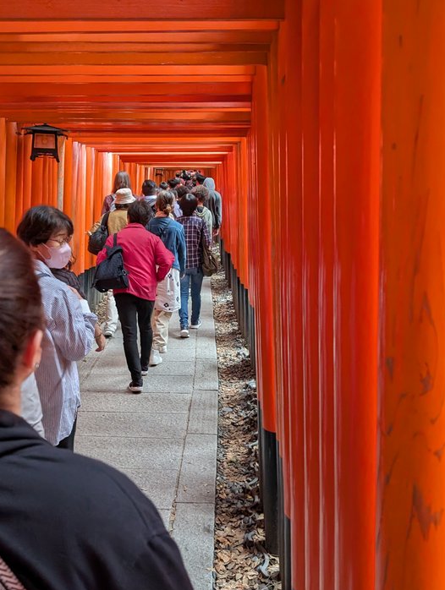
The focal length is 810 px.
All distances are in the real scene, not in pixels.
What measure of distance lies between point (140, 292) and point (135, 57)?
11.6 feet

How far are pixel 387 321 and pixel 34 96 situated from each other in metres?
4.48

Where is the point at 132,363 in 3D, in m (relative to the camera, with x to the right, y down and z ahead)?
(-0.86, 0.65, 7.75)

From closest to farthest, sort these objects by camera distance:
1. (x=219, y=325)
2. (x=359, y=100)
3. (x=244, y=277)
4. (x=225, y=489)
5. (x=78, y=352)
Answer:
1. (x=359, y=100)
2. (x=78, y=352)
3. (x=225, y=489)
4. (x=244, y=277)
5. (x=219, y=325)

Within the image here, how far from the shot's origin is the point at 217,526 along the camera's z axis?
5.12m

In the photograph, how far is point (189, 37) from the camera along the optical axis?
3.47m

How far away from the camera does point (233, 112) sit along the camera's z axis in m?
6.76

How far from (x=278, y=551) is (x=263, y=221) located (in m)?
1.94

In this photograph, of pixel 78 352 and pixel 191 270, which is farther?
pixel 191 270

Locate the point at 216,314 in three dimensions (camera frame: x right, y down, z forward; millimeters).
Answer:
(-109, 328, 13518)

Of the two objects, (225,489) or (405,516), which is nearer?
(405,516)

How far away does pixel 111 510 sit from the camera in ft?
3.69

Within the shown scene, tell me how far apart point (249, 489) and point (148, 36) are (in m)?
3.33

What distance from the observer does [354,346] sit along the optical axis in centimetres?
190

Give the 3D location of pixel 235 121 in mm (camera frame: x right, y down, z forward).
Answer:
(111, -1478, 6840)

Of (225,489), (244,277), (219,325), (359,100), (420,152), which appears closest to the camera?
(420,152)

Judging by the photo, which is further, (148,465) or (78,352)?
(148,465)

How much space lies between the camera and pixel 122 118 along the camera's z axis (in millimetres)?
6979

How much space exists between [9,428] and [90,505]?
163 mm

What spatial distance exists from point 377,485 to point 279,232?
2.11 meters

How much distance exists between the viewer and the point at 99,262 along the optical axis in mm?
7500

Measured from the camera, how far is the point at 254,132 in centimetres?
532

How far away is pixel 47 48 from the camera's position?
388cm
